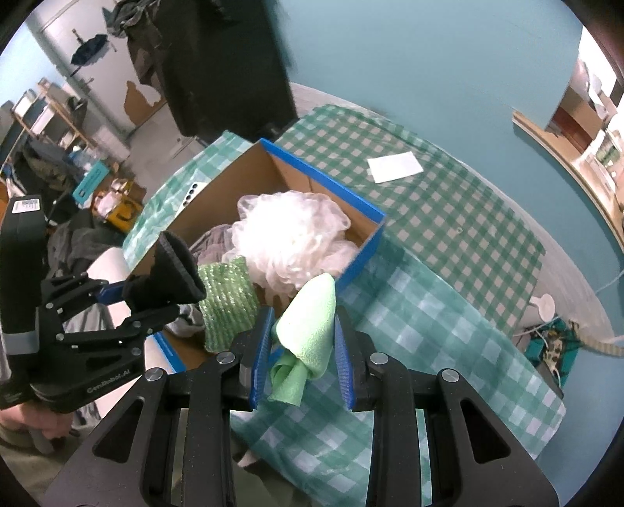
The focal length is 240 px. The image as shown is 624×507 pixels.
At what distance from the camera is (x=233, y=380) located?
0.072 meters

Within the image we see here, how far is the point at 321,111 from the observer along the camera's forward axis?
94.1 centimetres

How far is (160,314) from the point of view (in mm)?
160

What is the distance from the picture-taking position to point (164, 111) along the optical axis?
6.562 feet

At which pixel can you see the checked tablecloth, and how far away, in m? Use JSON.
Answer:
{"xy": [447, 330], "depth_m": 0.293}

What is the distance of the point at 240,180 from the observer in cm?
36.0

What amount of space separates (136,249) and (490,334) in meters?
0.690

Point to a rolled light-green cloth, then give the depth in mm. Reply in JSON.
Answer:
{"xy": [307, 323], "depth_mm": 101}

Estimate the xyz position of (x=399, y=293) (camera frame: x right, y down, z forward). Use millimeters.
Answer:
(142, 59, 328)

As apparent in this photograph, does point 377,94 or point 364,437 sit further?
point 377,94

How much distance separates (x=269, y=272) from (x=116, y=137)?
8.057 feet

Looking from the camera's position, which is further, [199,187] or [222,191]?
[199,187]

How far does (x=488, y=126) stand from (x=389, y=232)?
491mm

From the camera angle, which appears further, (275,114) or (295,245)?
(275,114)

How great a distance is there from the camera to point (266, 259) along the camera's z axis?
10.47 inches

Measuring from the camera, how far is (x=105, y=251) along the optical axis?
848 mm

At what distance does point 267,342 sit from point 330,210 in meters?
0.220

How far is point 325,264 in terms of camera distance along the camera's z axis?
264 millimetres

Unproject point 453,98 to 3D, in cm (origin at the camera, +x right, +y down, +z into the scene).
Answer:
(47.0, -47.7, 52.3)
